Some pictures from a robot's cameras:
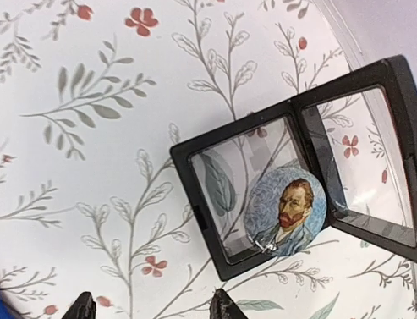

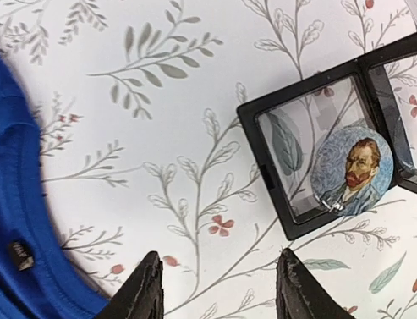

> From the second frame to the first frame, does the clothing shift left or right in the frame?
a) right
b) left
b
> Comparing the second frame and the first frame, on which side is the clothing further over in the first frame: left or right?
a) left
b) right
a
